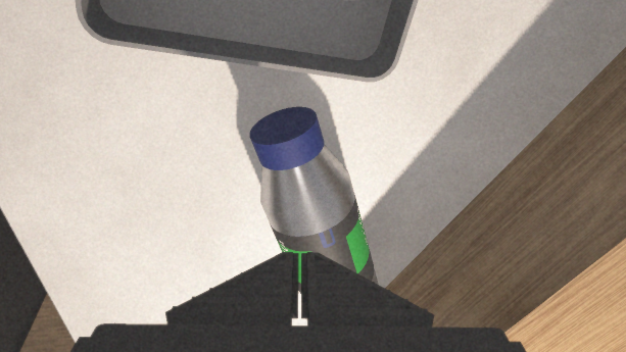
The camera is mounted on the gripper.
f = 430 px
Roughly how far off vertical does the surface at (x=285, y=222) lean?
55 degrees
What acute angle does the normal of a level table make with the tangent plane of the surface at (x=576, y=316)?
90 degrees
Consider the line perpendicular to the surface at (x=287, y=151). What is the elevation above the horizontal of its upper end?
86 degrees
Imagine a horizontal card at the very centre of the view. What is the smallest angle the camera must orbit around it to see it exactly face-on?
34 degrees
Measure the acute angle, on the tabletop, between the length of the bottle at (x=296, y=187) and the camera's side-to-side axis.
75 degrees
